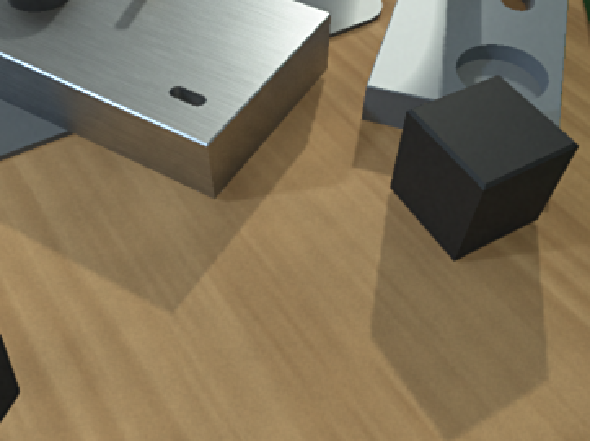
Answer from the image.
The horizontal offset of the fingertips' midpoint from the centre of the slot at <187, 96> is 4.9 in.
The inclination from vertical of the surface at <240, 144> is 0 deg.
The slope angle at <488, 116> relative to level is 0 deg.
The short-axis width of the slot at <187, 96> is 0.2 in.
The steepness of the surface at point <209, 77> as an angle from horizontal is 0 deg.
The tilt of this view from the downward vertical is 39 deg.
